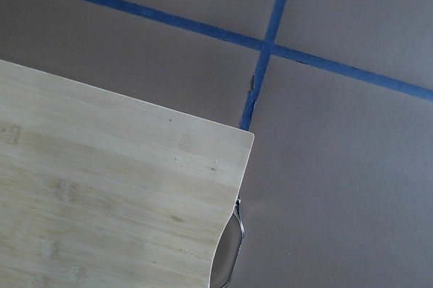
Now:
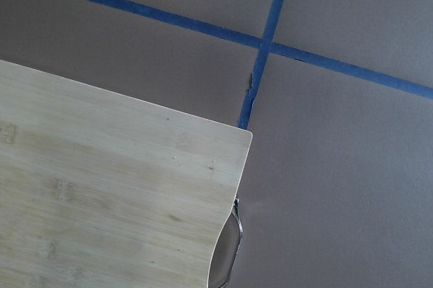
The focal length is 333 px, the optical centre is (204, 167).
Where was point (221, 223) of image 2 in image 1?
[222, 224]
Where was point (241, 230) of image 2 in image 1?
[243, 231]
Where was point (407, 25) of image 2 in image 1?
[407, 28]
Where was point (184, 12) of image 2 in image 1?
[187, 14]
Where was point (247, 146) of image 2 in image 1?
[249, 147]
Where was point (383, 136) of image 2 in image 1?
[384, 138]
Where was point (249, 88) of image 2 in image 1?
[251, 89]
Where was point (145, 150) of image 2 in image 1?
[147, 150]
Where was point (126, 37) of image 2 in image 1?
[129, 39]
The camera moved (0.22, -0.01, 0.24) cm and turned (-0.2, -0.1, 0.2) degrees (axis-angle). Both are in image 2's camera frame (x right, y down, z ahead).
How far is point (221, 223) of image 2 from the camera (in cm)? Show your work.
Match in image 1: (222, 224)
Lens distortion: small
With the camera's turn undone = (222, 224) rotated by (0.2, 0.1, -0.2) degrees = (223, 223)
Parallax in x = 223 - 221 = 2 px, too small to triangulate
Estimated depth ~ 32.4 cm
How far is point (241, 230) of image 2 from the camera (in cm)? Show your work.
Match in image 1: (243, 231)
Lens distortion: small
With the camera's turn undone = (243, 231) rotated by (0.2, 0.1, -0.2) degrees = (244, 230)
Parallax in x = 244 - 241 = 3 px, too small to triangulate
Estimated depth ~ 33.5 cm
